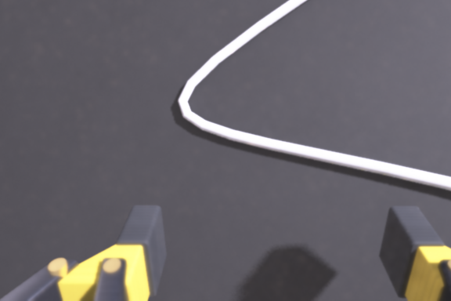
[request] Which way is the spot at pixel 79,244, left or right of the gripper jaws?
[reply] left
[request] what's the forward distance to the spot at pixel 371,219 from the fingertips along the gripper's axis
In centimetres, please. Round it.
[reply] ~2 centimetres
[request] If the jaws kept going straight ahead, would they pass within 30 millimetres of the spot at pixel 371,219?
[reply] no
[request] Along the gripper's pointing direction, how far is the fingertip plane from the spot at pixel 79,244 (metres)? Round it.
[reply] ~0.06 metres
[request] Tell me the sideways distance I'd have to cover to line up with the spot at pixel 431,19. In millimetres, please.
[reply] right by 74 millimetres
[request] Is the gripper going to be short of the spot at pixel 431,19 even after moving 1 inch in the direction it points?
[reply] yes
